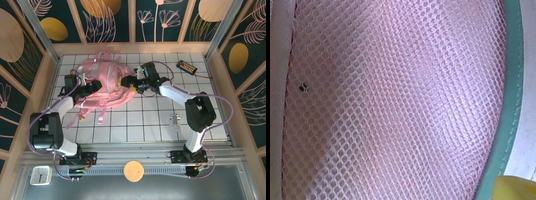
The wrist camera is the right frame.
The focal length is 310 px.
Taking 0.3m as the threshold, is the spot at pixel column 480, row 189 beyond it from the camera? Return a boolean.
false
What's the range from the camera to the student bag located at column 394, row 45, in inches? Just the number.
3.9
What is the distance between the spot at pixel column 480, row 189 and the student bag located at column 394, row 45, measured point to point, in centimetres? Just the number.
6.4
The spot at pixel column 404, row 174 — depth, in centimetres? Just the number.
10.4
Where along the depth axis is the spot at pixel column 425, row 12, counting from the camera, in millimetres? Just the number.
104
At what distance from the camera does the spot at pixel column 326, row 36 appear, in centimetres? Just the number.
8.5
